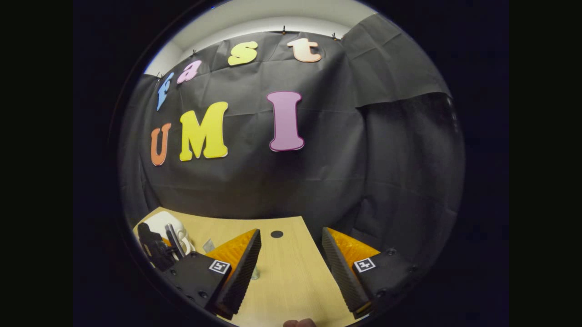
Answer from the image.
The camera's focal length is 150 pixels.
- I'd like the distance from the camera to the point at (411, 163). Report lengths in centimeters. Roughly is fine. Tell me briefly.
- Around 54cm.
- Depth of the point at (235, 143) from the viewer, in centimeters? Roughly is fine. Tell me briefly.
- About 63cm.
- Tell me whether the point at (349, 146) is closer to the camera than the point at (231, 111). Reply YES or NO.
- NO
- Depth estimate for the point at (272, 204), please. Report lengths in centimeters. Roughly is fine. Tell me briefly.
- Roughly 70cm from the viewpoint.
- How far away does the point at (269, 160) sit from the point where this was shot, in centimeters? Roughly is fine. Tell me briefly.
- 65cm from the camera.
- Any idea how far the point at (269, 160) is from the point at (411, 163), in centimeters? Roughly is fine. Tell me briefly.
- Approximately 71cm.
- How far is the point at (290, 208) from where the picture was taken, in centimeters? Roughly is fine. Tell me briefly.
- Approximately 72cm.
